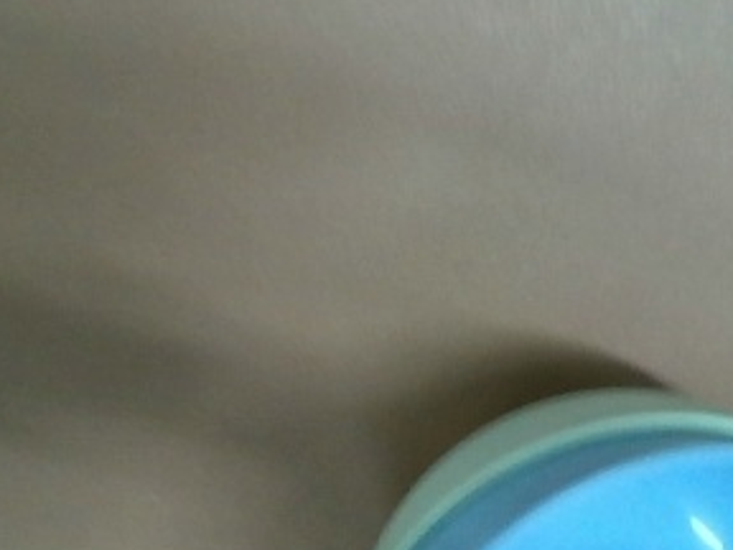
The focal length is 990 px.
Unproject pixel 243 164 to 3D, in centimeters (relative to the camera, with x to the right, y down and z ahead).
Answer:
(-2.9, -2.6, 23.8)

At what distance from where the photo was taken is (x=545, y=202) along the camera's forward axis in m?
0.247

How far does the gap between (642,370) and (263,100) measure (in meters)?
0.123

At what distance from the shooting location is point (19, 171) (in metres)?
0.234

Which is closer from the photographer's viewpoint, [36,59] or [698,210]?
[36,59]

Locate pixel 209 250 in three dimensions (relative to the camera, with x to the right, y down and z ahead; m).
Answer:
(-0.038, -0.006, 0.243)

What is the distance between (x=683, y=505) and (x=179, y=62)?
0.165 meters

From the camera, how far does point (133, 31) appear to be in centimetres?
22.6

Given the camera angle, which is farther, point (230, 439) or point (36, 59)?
point (230, 439)

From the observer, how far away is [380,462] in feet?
0.870

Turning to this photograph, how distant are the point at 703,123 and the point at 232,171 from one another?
0.118 m

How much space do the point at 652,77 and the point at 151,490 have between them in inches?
6.54

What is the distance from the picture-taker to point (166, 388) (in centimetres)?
25.3

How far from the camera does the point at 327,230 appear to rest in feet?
0.802

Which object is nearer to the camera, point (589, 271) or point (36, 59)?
point (36, 59)

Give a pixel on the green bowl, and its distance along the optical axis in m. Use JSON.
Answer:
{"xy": [456, 495], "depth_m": 0.215}

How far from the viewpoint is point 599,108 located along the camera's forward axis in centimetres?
24.1

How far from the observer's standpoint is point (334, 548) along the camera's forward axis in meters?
0.272
